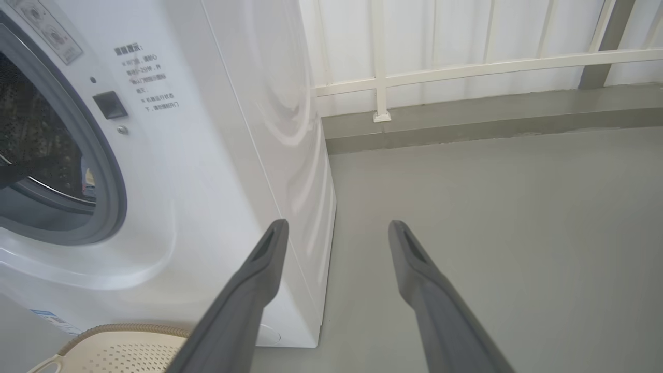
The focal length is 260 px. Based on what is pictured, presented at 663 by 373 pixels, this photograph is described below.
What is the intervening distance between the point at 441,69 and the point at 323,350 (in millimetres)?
902

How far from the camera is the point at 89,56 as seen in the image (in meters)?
0.180

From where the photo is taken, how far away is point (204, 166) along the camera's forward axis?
21.1 cm

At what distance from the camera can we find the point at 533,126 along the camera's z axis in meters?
0.836

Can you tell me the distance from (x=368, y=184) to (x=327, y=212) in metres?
0.241

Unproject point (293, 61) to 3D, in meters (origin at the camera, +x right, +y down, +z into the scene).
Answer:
(-0.058, -0.199, 0.402)

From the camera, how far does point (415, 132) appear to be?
891 millimetres

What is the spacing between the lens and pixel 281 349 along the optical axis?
1.423 ft

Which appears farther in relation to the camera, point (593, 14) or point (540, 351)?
point (593, 14)

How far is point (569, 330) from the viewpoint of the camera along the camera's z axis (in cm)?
37.1

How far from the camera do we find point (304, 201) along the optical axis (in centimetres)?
40.6

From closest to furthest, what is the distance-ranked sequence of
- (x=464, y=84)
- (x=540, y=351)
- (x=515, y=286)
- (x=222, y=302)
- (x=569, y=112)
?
(x=222, y=302) → (x=540, y=351) → (x=515, y=286) → (x=569, y=112) → (x=464, y=84)

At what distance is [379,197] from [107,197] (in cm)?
60.4

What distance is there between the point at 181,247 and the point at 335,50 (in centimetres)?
82.9

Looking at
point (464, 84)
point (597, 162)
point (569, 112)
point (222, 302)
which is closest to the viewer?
point (222, 302)

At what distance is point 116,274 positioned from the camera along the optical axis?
13.90 inches

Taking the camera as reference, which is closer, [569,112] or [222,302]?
[222,302]

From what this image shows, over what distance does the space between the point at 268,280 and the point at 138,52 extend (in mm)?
180

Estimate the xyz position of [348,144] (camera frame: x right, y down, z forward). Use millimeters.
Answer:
(70, -151, 933)

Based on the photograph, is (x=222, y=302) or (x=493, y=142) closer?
(x=222, y=302)

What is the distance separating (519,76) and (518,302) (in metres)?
0.890

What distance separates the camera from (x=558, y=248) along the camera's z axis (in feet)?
1.609

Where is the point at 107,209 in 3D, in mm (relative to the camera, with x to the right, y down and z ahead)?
(-251, 27, 277)
